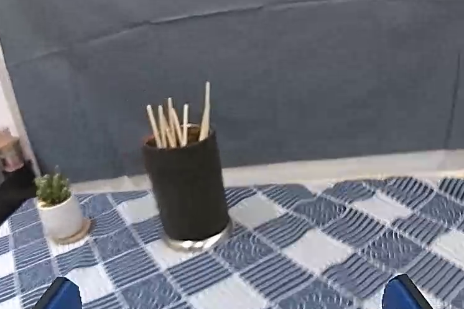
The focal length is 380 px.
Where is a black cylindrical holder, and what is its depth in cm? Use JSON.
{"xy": [188, 183], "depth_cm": 52.2}
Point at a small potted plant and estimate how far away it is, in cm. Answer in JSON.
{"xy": [60, 211], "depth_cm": 59.8}
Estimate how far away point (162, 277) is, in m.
0.52
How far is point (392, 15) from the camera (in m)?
0.60
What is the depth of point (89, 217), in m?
0.69
